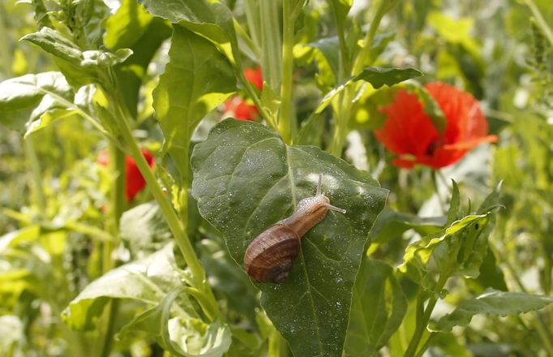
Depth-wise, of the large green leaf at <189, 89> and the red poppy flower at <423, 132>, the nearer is the large green leaf.
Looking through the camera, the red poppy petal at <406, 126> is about 69cm away.
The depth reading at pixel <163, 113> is 52cm.
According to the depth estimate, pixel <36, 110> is 52cm from the camera.
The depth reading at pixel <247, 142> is 47cm.
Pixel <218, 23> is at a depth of 51cm.
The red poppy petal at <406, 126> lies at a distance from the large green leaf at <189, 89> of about 21cm.
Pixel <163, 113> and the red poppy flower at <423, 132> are 23cm apart.
